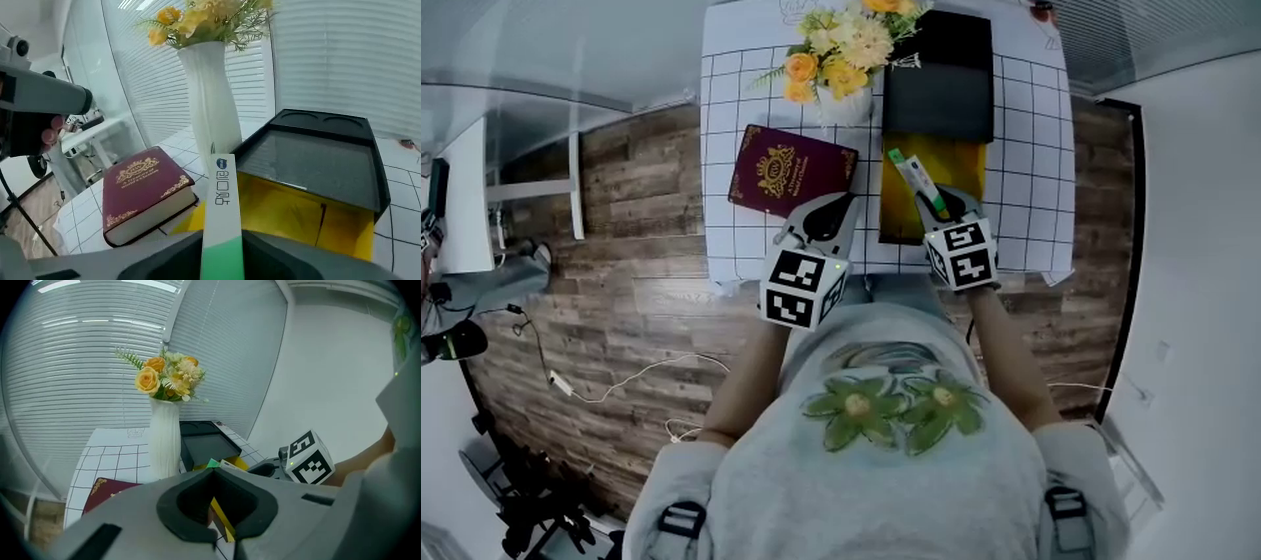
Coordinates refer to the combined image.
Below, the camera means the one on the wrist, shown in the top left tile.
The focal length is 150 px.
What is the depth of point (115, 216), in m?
0.187
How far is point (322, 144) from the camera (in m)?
0.230
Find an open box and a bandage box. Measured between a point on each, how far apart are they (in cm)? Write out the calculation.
Open box: pixel (300, 218), depth: about 18.8 cm
Bandage box: pixel (223, 222), depth: about 9.7 cm
Offset across the image: about 11.6 cm
Depth offset = 18.8 - 9.7 = 9.1 cm
Total distance = sqrt(offset across the image^2 + depth offset^2) = sqrt(11.6^2 + 9.1^2) = 14.7 cm
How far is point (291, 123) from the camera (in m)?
0.290
